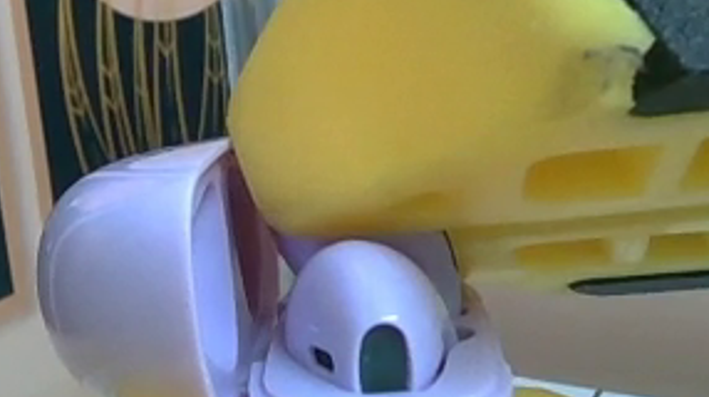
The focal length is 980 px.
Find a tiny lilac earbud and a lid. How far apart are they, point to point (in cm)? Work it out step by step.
Tiny lilac earbud: at (368, 326), depth ≈ 7.1 cm
Lid: at (159, 251), depth ≈ 7.3 cm
Difference across the image ≈ 1.6 cm
Depth difference = 7.3 − 7.1 = 0.2 cm
Straight-line distance = √(difference across the image² + depth difference²) = √(1.6² + 0.2²) = 1.6 cm
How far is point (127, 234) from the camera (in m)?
0.07
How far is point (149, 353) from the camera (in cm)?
7.3
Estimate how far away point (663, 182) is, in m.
0.08
